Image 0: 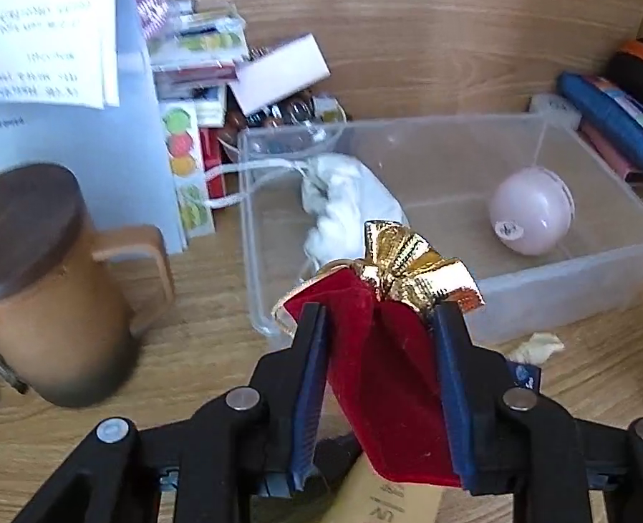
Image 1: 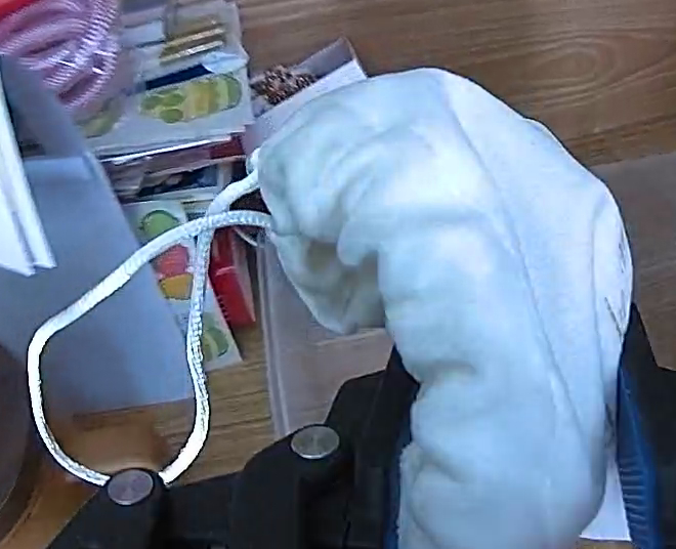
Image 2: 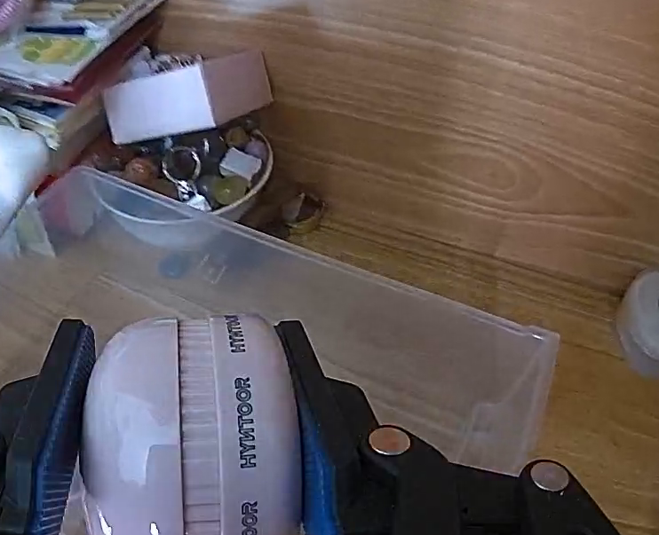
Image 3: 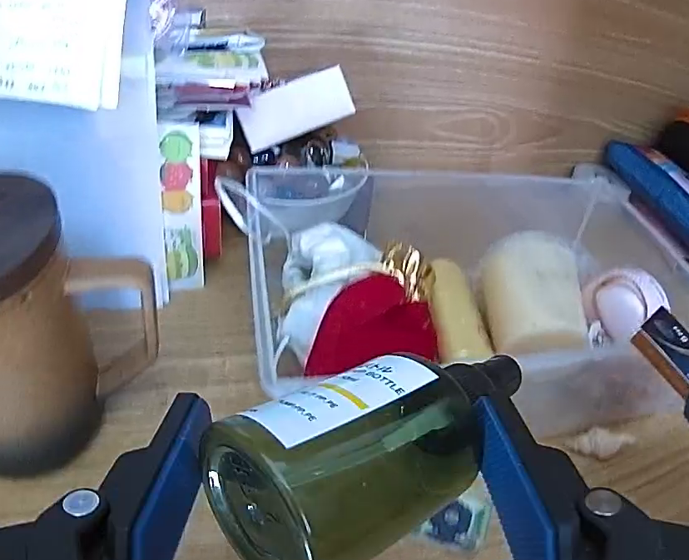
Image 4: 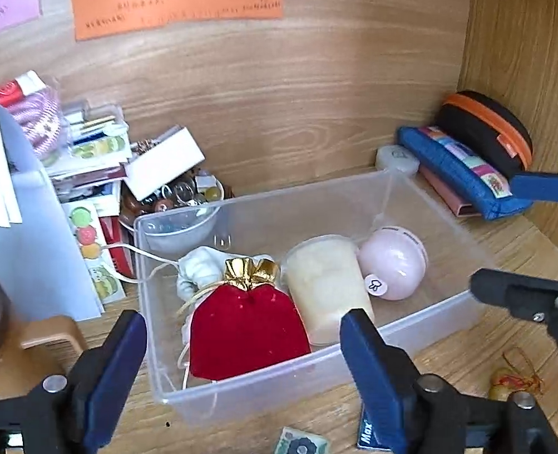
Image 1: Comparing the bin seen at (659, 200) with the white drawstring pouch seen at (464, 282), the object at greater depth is the bin.
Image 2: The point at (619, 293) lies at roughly 336 mm from the camera.
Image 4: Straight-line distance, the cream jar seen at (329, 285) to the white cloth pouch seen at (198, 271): 94 mm.
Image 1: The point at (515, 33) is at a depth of 349 mm.
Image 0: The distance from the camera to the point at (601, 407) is 223 mm.
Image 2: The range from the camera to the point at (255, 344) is 97 mm.
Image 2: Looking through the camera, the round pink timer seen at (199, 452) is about 81 mm away.
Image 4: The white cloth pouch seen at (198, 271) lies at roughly 242 mm from the camera.
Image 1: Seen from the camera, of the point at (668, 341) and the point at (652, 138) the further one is the point at (652, 138).
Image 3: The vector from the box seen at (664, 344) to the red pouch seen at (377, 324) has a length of 122 mm.
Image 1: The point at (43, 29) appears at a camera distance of 229 mm.
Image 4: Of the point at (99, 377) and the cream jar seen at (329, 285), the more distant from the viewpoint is the cream jar seen at (329, 285).
